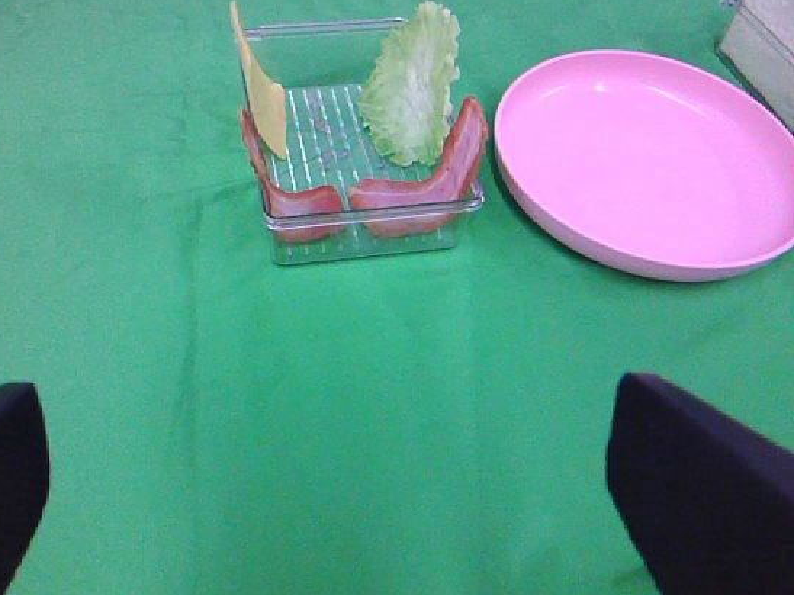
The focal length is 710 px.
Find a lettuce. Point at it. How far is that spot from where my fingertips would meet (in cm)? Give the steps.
Where the fingertips would meet: pixel (326, 427), depth ~ 12.1 cm
Lettuce: pixel (405, 105), depth ~ 49.3 cm
Ahead = object depth - fingertip depth = 49.3 - 12.1 = 37.2 cm
Right of the fingertips ~ 5.4 cm
Down from the fingertips ~ -12.4 cm
Straight-line distance = sqrt(ahead**2 + right**2 + down**2) = sqrt(37.2**2 + 5.4**2 + (-12.4)**2) = 39.6 cm
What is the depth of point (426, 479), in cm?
36.7
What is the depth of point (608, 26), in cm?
62.9
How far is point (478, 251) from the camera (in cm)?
46.3
